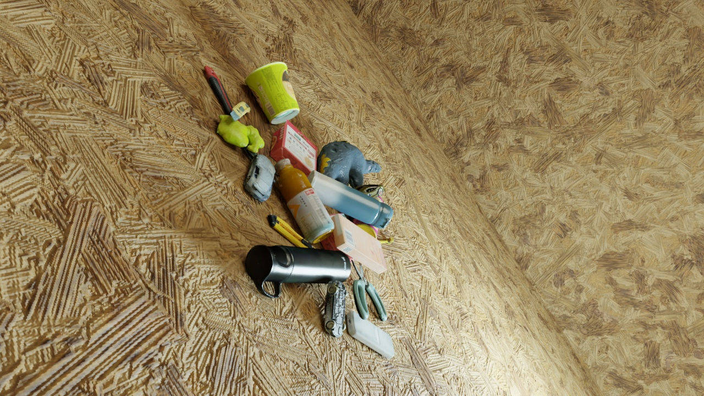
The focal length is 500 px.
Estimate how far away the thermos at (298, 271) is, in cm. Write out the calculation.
Opposite edges: (245, 270), (350, 270)
Physical span across the line of sight ≈ 19.2 cm
Apparent span = 350 − 245 = 105 px
Distance from the camera = focal length × physical span ÷ apparent span = 500 × 19.2 ÷ 105 = 91.4 cm
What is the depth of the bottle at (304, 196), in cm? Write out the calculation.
Opposite edges: (281, 159), (323, 239)
Physical span across the line of sight ≈ 19.2 cm
Apparent span = √((323 − 281)² + (239 − 159)²) = 90 px
Distance from the camera = focal length × physical span ÷ apparent span = 500 × 19.2 ÷ 90 = 106.7 cm
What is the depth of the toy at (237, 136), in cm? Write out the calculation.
Opposite edges: (218, 124), (264, 146)
Physical span across the line of sight ≈ 10.5 cm
Apparent span = √((264 − 218)² + (146 − 124)²) = 51 px
Distance from the camera = focal length × physical span ÷ apparent span = 500 × 10.5 ÷ 51 = 102.9 cm
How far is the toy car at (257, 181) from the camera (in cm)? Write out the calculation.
Opposite edges: (268, 158), (254, 198)
Physical span across the line of sight ≈ 8.6 cm
Apparent span = √((268 − 254)² + (198 − 158)²) = 42 px
Distance from the camera = focal length × physical span ÷ apparent span = 500 × 8.6 ÷ 42 = 102.4 cm
